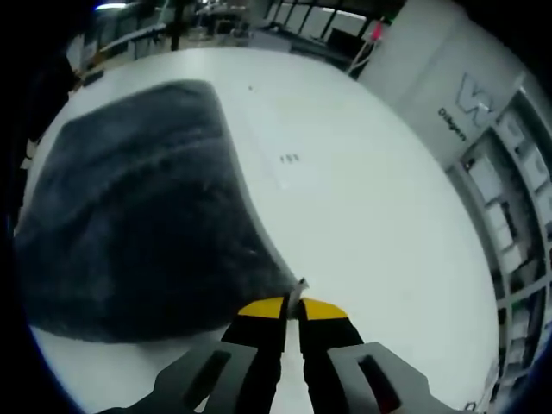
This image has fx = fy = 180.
point (316,159) depth from viewpoint = 225 mm
estimated depth of point (366,93) = 558 mm
point (316,203) depth value = 189 mm
3D distance between point (366,93) and point (316,203) = 663 mm
